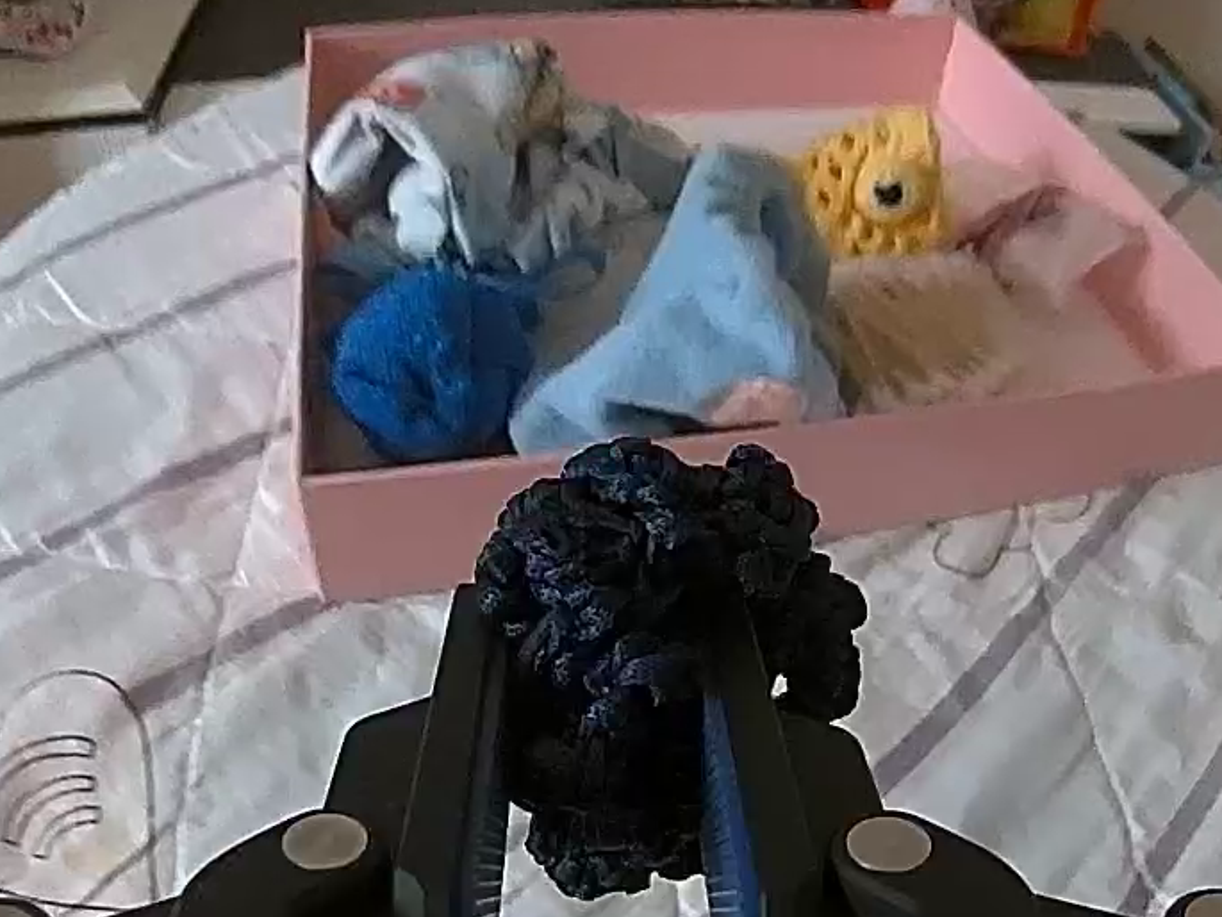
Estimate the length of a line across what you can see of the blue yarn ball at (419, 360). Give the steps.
Real span ≈ 5.6 cm
Edges: (329, 360), (534, 360)
Span in the image = 534 − 329 = 205 px
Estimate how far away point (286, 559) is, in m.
0.281
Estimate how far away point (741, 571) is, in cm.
10.8
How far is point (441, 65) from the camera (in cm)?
31.7
